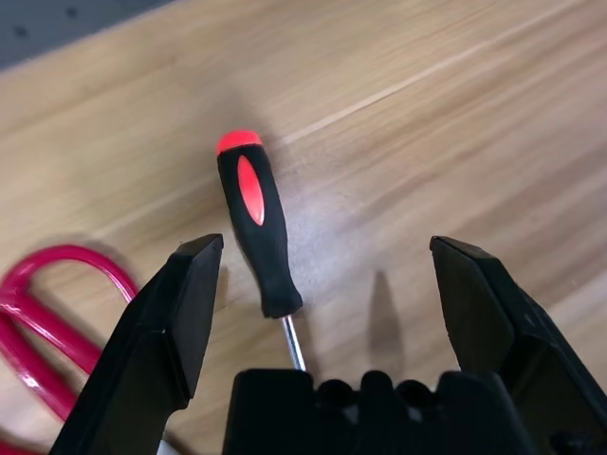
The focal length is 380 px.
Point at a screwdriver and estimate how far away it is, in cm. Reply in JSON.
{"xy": [257, 228], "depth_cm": 16.4}
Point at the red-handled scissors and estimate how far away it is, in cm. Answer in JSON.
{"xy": [38, 321], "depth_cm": 16.2}
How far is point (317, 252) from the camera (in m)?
0.180
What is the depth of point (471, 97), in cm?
19.9
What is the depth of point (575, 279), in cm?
18.2
